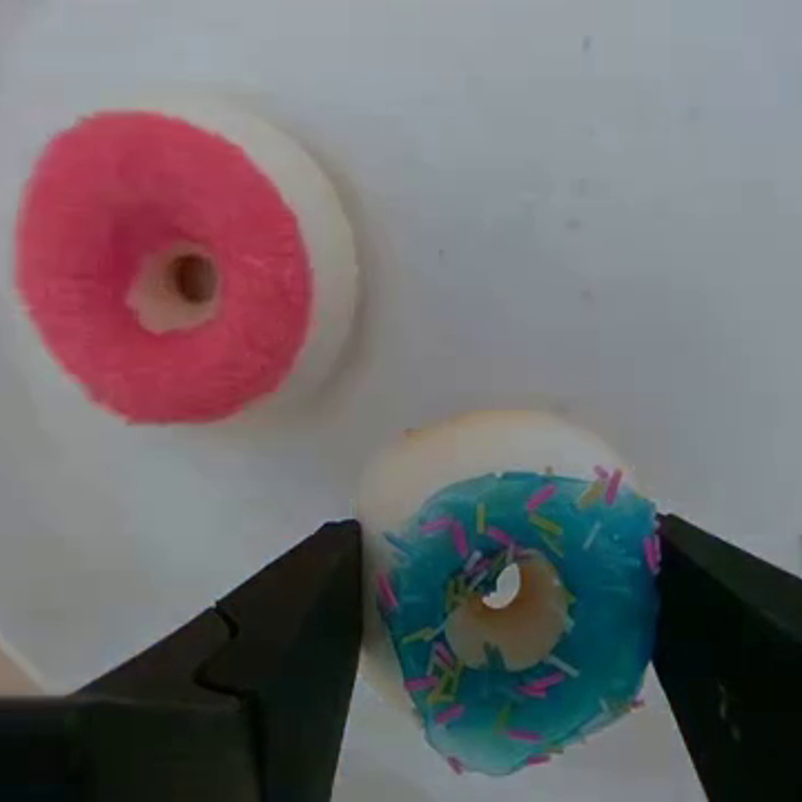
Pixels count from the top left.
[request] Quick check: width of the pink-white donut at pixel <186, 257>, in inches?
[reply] Close to 1.8 inches.
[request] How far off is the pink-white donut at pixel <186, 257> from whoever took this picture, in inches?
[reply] The pink-white donut at pixel <186, 257> sits about 4.2 inches away.
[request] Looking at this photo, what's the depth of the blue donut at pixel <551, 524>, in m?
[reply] Somewhere near 0.093 meters.
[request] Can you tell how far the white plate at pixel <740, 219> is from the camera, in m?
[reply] About 0.115 meters.
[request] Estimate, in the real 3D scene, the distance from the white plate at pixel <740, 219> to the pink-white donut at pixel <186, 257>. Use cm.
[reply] roughly 8.7 centimeters
